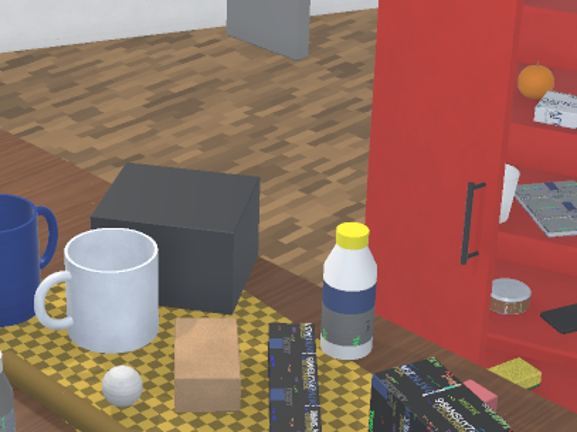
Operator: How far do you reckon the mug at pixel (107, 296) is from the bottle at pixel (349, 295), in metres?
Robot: 0.22 m
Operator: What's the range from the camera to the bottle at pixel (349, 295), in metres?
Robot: 1.40 m
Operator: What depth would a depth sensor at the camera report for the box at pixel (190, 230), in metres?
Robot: 1.46 m
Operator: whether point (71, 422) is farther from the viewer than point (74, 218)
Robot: No
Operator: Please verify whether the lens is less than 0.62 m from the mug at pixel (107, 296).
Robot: No
